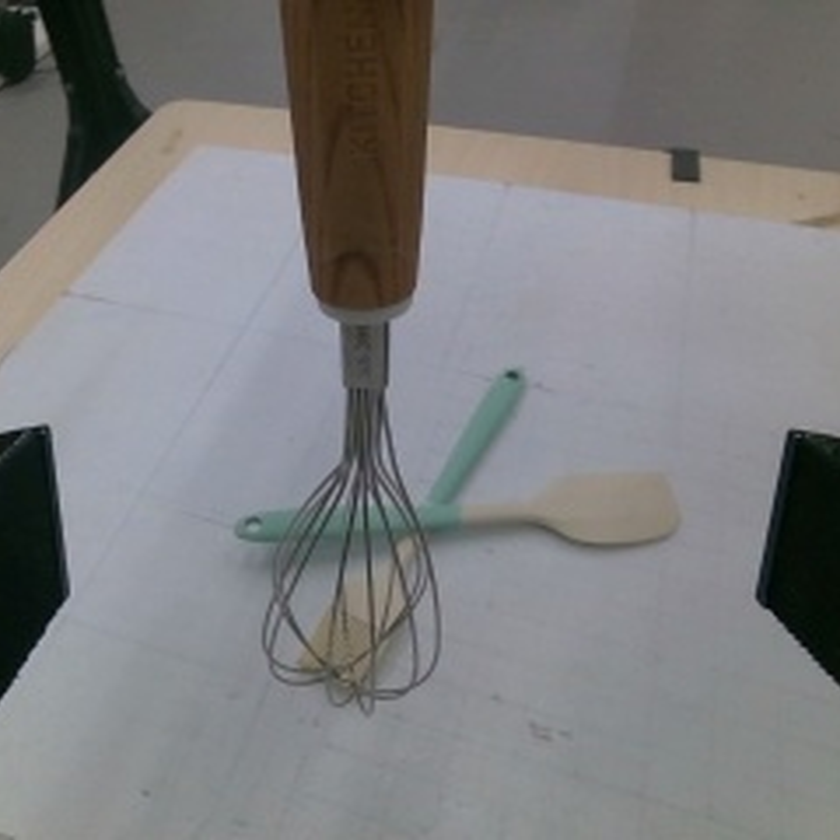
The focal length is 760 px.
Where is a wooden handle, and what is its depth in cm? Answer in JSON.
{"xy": [358, 43], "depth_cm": 11.0}
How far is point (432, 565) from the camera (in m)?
0.352
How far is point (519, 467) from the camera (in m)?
0.384
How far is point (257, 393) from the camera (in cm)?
42.9
